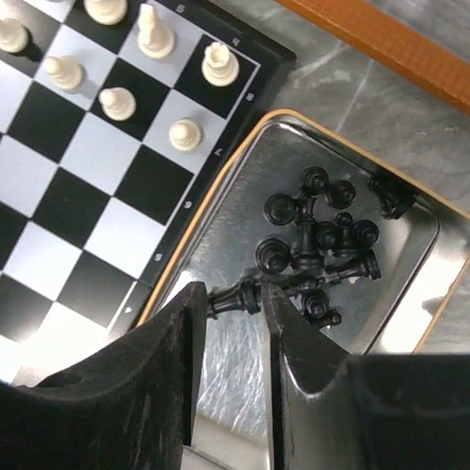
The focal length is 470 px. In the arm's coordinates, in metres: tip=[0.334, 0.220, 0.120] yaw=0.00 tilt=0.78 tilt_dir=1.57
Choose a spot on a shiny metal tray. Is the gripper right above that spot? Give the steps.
Shiny metal tray: at (389, 308)
Going straight down, the gripper lands at: (242, 252)
Gap right in the picture ≈ 0.083 m
Gap up in the picture ≈ -0.032 m
Picture right, in the arm's axes = (cos(yaw), sin(yaw)) = (cos(0.00), sin(0.00)) = (1.000, 0.000)
Picture up, in the arm's axes = (-sin(yaw), cos(yaw)) = (0.000, 1.000)
Move = gap right * picture right + gap up * picture up = 0.083 * (1.000, 0.000) + (-0.032) * (0.000, 1.000) = (0.083, -0.032) m
Goal = tip + move = (0.334, 0.220) + (0.083, -0.032) = (0.417, 0.188) m
Length of the move = sqrt(0.083^2 + (-0.032)^2) = 0.089 m
Lined up (within 0.02 m)? 0.089 >= 0.02, so no
